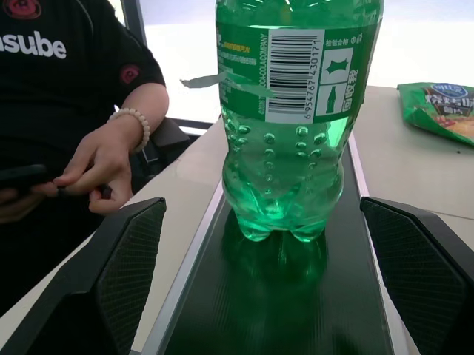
Teleop here, how wide is the label at <313, 69> so I can set the jaws? about 3.0 cm
Hey, which is nearer the camera, the green chip bag at <438, 109> or the label at <313, 69>? the label
How long is the label at <313, 69> from one end to the other? about 4.7 cm
